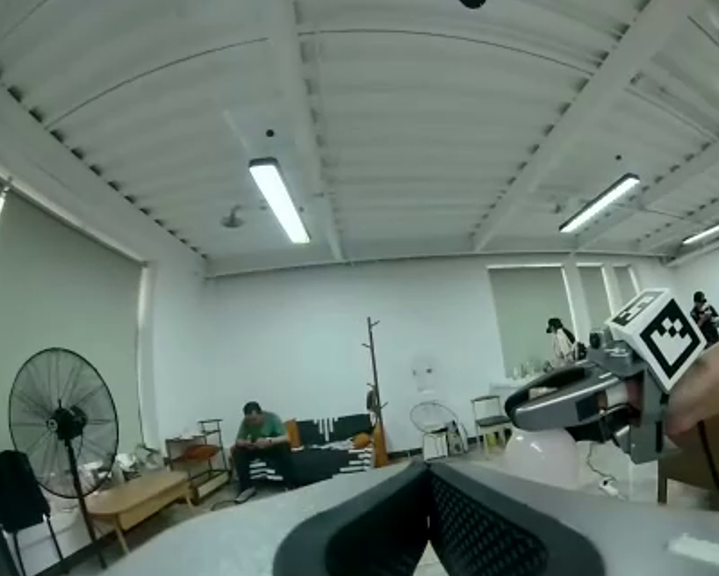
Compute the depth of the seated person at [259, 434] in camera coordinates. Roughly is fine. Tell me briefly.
Its depth is about 268 centimetres.
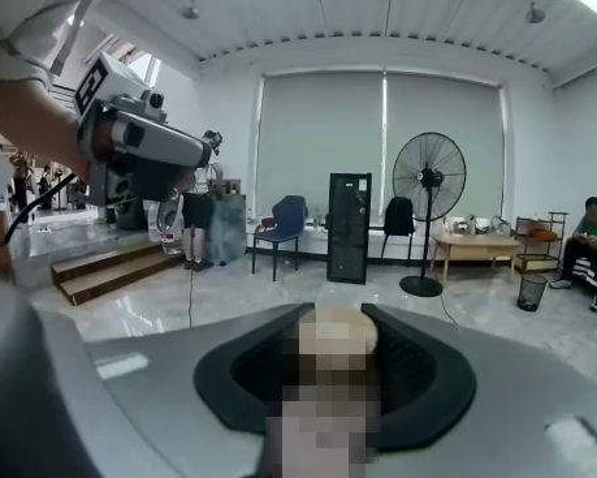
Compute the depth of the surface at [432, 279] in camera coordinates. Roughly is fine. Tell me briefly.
Its depth is about 174 centimetres.
